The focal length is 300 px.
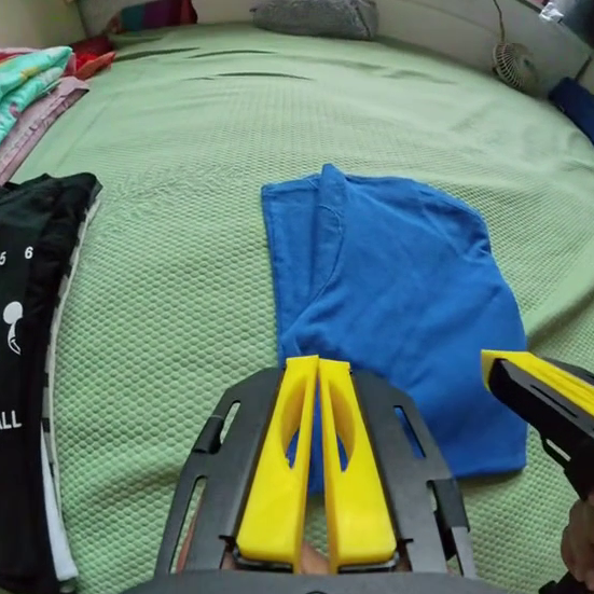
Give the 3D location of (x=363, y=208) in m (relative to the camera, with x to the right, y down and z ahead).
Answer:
(0.070, -0.099, 0.327)

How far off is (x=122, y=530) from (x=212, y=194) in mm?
353

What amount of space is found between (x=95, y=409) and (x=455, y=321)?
34.0 centimetres

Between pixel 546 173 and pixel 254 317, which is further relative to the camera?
pixel 546 173

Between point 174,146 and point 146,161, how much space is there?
47mm

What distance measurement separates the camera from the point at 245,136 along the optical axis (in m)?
0.431

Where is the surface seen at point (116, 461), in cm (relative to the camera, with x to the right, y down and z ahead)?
(-15.1, 12.3, 19.7)

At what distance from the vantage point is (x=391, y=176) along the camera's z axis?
15.55 inches

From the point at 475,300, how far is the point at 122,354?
0.342 meters

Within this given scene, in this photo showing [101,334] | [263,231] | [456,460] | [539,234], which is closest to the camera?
[456,460]

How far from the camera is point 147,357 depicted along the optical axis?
24.2 cm

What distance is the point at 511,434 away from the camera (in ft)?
0.713

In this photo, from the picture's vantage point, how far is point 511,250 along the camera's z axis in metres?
0.360

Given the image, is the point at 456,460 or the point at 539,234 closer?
the point at 456,460

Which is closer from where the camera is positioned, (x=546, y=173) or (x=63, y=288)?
(x=63, y=288)

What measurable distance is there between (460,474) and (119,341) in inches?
12.81

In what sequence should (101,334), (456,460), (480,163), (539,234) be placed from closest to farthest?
(456,460), (101,334), (539,234), (480,163)

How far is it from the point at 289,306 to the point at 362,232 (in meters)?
0.112

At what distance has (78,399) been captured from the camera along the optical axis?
0.220m

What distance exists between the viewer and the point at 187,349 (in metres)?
0.249

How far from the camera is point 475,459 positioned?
209mm

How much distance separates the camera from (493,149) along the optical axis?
0.526 metres

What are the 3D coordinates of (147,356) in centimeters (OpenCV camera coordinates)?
(-13.0, 4.5, 24.2)
